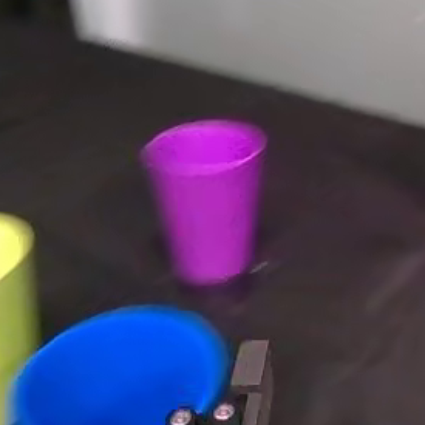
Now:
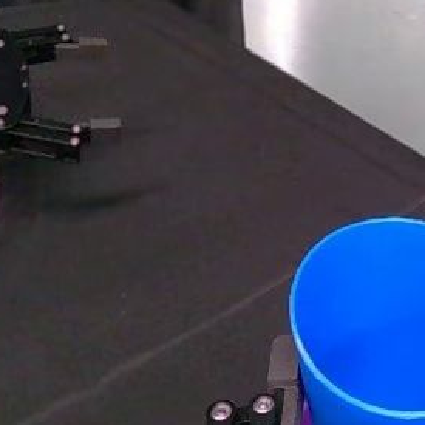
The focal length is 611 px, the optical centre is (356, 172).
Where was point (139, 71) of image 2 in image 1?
out of view
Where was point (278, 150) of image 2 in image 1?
[125, 90]
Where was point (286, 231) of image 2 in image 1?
[139, 131]
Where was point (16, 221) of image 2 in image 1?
out of view
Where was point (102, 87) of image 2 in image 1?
out of view
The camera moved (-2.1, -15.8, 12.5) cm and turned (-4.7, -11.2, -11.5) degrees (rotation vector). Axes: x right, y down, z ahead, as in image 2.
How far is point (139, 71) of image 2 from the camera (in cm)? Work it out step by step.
In image 1: out of view, so can't triangulate
Depth ≈ 64.9 cm
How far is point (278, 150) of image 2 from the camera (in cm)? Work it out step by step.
In image 1: (125, 90)
Lens distortion: small
With the camera's turn undone = (125, 90) rotated by (4.7, 11.2, 11.5) degrees = (275, 12)
Disparity in y = 12 - 150 = -138 px
Pixels from centre = 12 - 172 = -160 px
Depth = (focal length * move down - pixels from centre * move ahead) / disparity = (611 * (-15.8) - (-160) * 12.5) / (-138) = (-9653.8 - (-2000)) / (-138) = -7653.8 / (-138) = 55.5 cm
